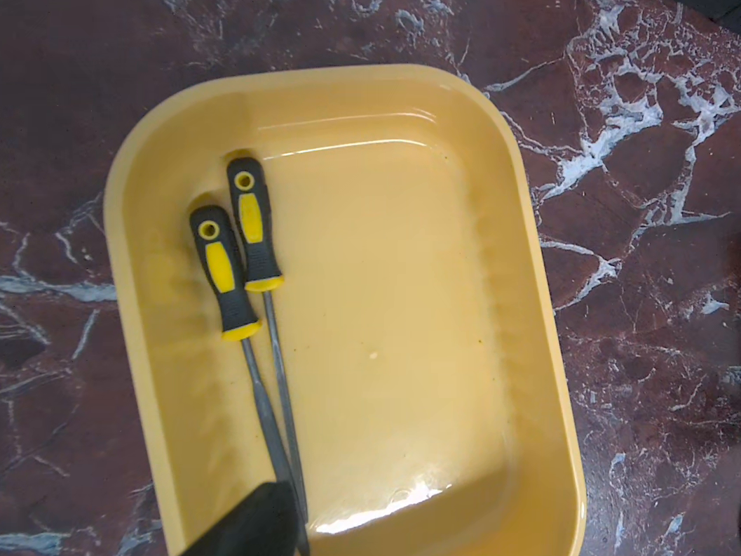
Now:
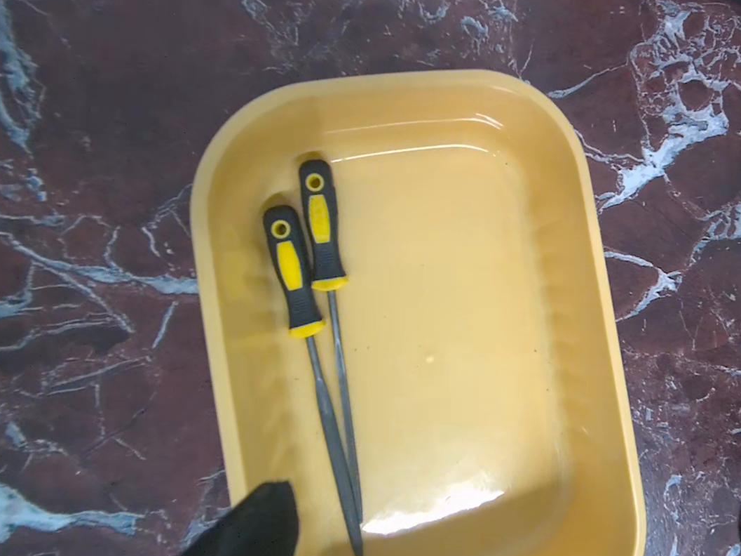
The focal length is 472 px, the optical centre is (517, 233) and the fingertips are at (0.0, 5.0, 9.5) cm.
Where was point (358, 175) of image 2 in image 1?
[291, 173]
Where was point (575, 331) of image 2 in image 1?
[517, 320]
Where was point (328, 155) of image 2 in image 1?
[259, 152]
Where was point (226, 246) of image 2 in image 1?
[149, 250]
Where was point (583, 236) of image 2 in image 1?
[520, 228]
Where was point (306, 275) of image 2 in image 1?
[238, 276]
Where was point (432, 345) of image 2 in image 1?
[375, 341]
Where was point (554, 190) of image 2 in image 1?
[492, 183]
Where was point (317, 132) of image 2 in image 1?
[247, 129]
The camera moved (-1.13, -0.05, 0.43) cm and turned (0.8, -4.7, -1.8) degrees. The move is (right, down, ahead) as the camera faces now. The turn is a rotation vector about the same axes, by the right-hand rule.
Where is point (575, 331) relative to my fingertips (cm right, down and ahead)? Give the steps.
Match in image 1: (517, 320)
Lens distortion: small
Without the rotation = (517, 320) rotated by (-0.8, 4.7, 1.8) degrees = (553, 328)
Shift in x = 553 - 575 = -22 px
Pixels from centre = 553 - 517 = 36 px
Depth = (focal length × move right - pixels from centre × move ahead) / shift = (472 × (-1.13) - 36 × 0.43) / (-22) = (-533.36 - 15.48) / (-22) = -548.84 / (-22) = 24.9 cm
Right of the camera ≈ 3.1 cm
Down from the camera ≈ 4.8 cm
From the fingertips = (right, down, depth) - fingertips = (3.1, 4.8, 24.9) - (0.0, 5.0, 9.5) = (3.1, -0.2, 15.4) cm
Between the fingers? no
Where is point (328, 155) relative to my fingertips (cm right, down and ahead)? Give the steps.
Match in image 1: (259, 152)
Lens distortion: small
Without the rotation = (259, 152) rotated by (-0.8, 4.7, 1.8) degrees = (310, 155)
Shift in x = 310 - 328 = -18 px
Pixels from centre = 310 - 517 = -207 px
Depth = (focal length × move right - pixels from centre × move ahead) / shift = (472 × (-1.13) - (-207) × 0.43) / (-18) = (-533.36 - (-89.01)) / (-18) = -444.35 / (-18) = 24.7 cm
Right of the camera ≈ -9.9 cm
Down from the camera ≈ -3.8 cm
From the fingertips = (right, down, depth) - fingertips = (-9.9, -3.8, 24.7) - (0.0, 5.0, 9.5) = (-9.9, -8.8, 15.2) cm
Between the fingers? no
